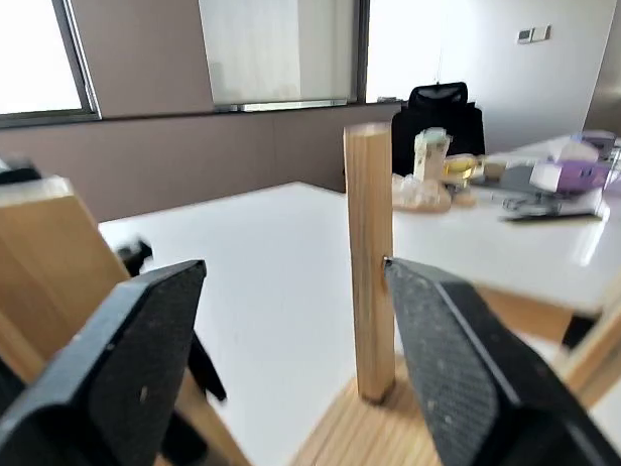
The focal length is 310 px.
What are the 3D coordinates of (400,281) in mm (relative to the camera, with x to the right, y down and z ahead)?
(27, 15, 91)

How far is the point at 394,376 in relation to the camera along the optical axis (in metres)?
0.22

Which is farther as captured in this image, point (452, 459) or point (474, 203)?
point (474, 203)

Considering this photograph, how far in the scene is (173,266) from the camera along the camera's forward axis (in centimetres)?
9.0

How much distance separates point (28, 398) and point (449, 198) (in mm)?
635

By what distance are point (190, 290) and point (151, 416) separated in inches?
1.31

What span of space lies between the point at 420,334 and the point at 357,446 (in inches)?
5.81

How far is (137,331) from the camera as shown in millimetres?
63

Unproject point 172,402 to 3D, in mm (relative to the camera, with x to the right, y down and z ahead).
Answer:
(-35, 44, 76)

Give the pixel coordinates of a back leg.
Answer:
(370, 261)

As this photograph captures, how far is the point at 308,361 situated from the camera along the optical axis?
0.27 m

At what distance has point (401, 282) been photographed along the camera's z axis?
3.53 inches

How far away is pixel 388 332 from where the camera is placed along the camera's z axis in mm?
196

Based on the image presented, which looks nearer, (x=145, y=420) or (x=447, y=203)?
(x=145, y=420)

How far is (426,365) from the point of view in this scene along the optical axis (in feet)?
0.24

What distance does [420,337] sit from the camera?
76mm

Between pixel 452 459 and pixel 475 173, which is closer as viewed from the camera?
pixel 452 459
